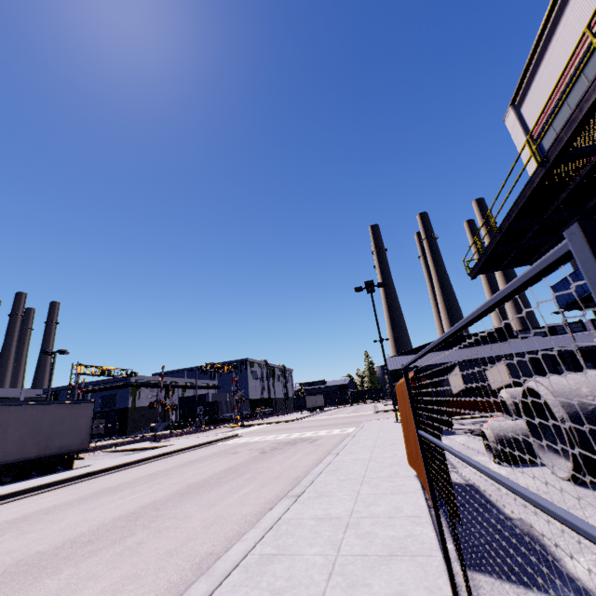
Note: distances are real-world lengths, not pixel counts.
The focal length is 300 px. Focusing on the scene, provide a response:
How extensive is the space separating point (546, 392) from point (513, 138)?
15.1 m

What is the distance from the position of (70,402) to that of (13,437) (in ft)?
9.53

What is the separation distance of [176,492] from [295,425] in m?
26.3

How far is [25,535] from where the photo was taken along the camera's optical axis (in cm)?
679

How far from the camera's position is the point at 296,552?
3988 millimetres

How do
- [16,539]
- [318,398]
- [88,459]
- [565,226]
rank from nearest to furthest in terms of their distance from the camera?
[16,539]
[565,226]
[88,459]
[318,398]

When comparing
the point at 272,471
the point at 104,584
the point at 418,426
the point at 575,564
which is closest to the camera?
the point at 418,426

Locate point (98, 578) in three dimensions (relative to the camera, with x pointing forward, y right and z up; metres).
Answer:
(4.47, -3.00, -4.21)

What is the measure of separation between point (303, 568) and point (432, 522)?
2.41 metres

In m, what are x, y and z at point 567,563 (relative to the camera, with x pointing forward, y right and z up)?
(3.34, 3.02, -2.98)

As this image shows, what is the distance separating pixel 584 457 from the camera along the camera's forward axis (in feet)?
17.5

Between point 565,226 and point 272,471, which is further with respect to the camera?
point 565,226

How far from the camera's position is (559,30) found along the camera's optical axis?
11367 millimetres

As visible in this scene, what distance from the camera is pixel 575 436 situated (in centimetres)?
541

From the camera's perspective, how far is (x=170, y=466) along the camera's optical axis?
14.5 meters

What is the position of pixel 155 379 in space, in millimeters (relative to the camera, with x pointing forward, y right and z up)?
(61938, -29711, -16936)

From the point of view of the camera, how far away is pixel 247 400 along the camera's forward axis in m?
62.8

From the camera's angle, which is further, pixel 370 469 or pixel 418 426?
pixel 370 469

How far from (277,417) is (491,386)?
41031mm

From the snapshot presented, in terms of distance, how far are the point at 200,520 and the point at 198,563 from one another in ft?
7.04

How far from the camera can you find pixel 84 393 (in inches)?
2270

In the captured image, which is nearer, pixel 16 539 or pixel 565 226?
pixel 16 539

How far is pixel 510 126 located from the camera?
15461 millimetres
